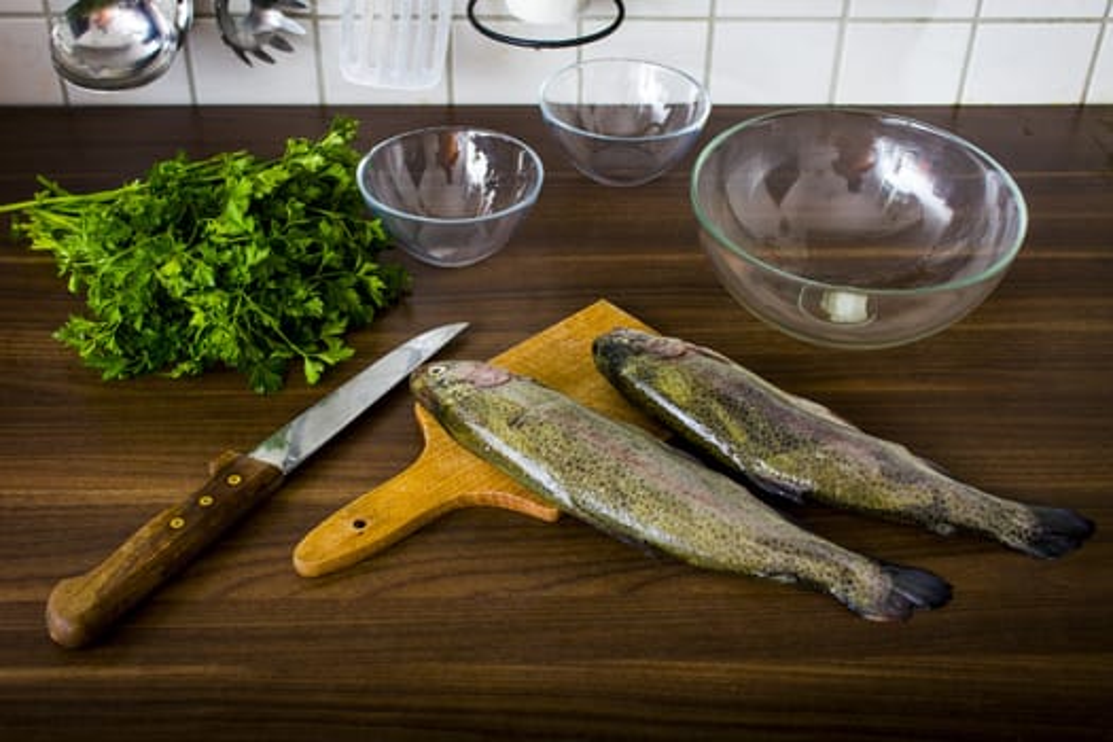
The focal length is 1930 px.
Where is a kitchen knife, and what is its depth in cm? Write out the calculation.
Pixel: (221, 501)
Edges: (51, 632), (463, 323)
Size in pixels = √((463 − 51)² + (632 − 323)²) = 515 px
Real size ≈ 26.8 cm
Depth = focal length × real size ÷ size in pixels = 1930 × 26.8 ÷ 515 = 100.4 cm
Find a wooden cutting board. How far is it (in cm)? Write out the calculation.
Pixel: (463, 467)
Edges: (302, 573), (641, 323)
Size in pixels = √((641 − 302)² + (573 − 323)²) = 421 px
Real size ≈ 22.7 cm
Depth = focal length × real size ÷ size in pixels = 1930 × 22.7 ÷ 421 = 104.1 cm
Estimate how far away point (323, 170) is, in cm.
117.6
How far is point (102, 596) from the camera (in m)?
0.965
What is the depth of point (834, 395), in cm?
112.8
